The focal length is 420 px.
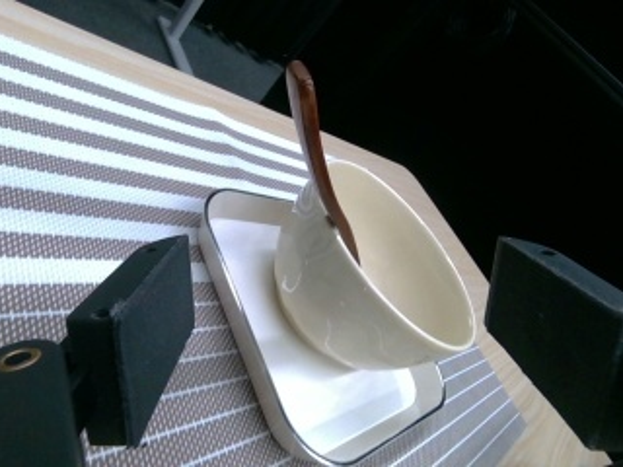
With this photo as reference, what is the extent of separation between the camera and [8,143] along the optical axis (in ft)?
0.583

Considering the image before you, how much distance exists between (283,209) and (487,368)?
257 millimetres

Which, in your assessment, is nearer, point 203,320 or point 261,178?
point 203,320

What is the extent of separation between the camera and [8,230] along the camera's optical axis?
154 mm

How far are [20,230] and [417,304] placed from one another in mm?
209

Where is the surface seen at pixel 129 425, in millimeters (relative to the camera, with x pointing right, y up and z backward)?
(-29, -31, -67)

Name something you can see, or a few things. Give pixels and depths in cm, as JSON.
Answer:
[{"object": "spoon", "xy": [320, 154], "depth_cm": 14.5}]

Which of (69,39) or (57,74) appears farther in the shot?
(69,39)

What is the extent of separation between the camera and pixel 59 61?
0.233 m

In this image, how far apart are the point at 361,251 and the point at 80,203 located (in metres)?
0.166

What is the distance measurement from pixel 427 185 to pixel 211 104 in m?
1.275

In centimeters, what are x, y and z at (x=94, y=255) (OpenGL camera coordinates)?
(-9.1, -0.9, -17.4)

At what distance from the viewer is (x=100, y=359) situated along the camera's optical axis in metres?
0.064

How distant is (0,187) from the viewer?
0.534ft

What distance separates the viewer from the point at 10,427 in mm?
48

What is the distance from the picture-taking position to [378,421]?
231 mm

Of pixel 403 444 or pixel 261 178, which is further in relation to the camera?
pixel 261 178

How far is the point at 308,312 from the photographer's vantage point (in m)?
0.204
